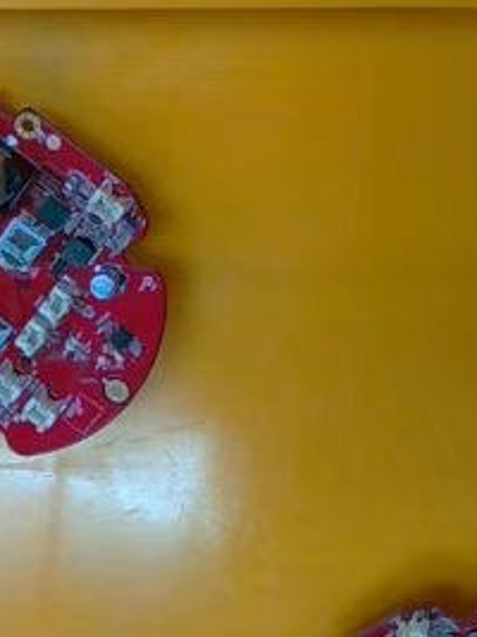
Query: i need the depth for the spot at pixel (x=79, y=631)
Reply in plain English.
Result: It's about 12.0 inches away.
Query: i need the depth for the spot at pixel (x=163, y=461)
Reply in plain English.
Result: It's about 10.7 inches away.
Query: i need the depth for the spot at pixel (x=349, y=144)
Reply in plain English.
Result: It's about 8.9 inches away.
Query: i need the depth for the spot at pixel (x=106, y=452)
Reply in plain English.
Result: It's about 10.7 inches away.
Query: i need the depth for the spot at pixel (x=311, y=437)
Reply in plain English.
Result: It's about 10.5 inches away.
